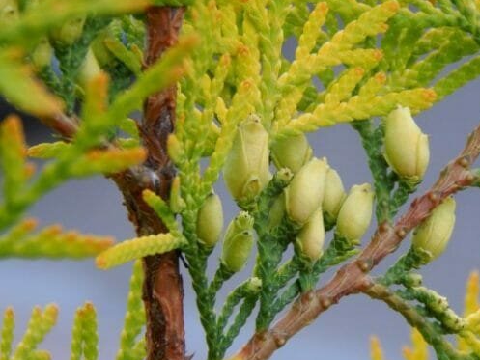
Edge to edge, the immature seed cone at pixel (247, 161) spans 0.5 cm.
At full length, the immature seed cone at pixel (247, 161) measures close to 1.1 cm.
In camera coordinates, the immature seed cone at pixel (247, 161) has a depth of 17.6 cm.
